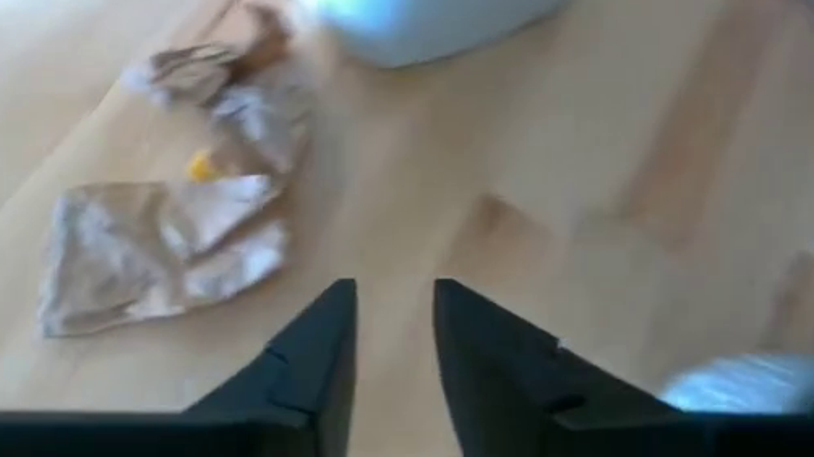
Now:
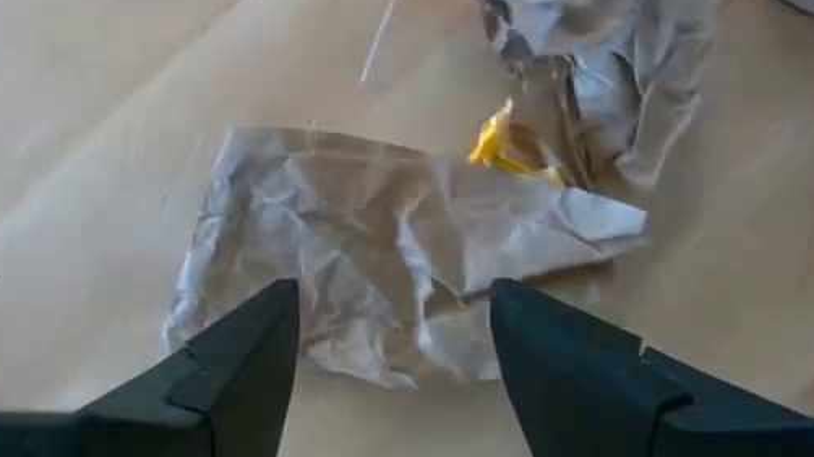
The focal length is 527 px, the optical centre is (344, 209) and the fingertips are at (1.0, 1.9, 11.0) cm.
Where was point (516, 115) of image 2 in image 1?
[213, 152]
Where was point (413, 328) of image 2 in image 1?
[183, 280]
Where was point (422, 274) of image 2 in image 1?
[182, 249]
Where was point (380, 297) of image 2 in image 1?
[160, 268]
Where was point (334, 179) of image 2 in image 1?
[118, 206]
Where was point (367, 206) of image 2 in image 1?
[139, 217]
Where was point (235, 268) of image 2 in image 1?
[74, 271]
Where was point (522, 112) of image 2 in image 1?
[218, 150]
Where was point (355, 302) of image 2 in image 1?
[148, 275]
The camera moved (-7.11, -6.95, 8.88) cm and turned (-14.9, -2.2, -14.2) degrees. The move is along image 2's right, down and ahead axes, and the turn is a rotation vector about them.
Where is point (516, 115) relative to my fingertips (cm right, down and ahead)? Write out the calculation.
Same point in image 1: (213, 152)
Lens distortion: small
With the camera's turn undone = (213, 152) rotated by (14.9, 2.2, 14.2) degrees = (262, -22)
Disparity in x = 262 - 516 = -254 px
Pixels from centre = 262 - 344 = -82 px
Depth = (focal length * move right - pixels from centre * move ahead) / disparity = (527 * (-7.11) - (-82) * 8.88) / (-254) = (-3746.97 - (-728.16)) / (-254) = -3018.81 / (-254) = 11.9 cm
Right of the camera = (x - centre x) * depth / focal length = (516 - 344) * 11.9 / 527 = 3.9 cm
Down from the camera = (y - centre y) * depth / focal length = (115 - 209) * 11.9 / 527 = -2.1 cm
Offset = (right, down, depth) - fingertips = (3.9, -2.1, 11.9) - (1.0, 1.9, 11.0) = (2.9, -4.0, 0.9) cm
Is that point where the fingertips would close? no
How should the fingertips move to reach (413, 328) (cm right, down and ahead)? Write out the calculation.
Same point in image 1: (183, 280)
Lens distortion: small
With the camera's turn undone = (183, 280) rotated by (14.9, 2.2, 14.2) degrees = (208, 104)
Disparity in y = 104 - 328 = -224 px
Pixels from centre = 104 - 209 = -105 px
Depth = (focal length * move down - pixels from centre * move ahead) / disparity = (527 * (-6.95) - (-105) * 8.88) / (-224) = (-3662.65 - (-932.4)) / (-224) = -2730.25 / (-224) = 12.2 cm
Right of the camera = (x - centre x) * depth / focal length = (413 - 344) * 12.2 / 527 = 1.6 cm
Down from the camera = (y - centre y) * depth / focal length = (328 - 209) * 12.2 / 527 = 2.8 cm
Offset = (right, down, depth) - fingertips = (1.6, 2.8, 12.2) - (1.0, 1.9, 11.0) = (0.6, 0.9, 1.2) cm
Is that point where the fingertips would close? maybe
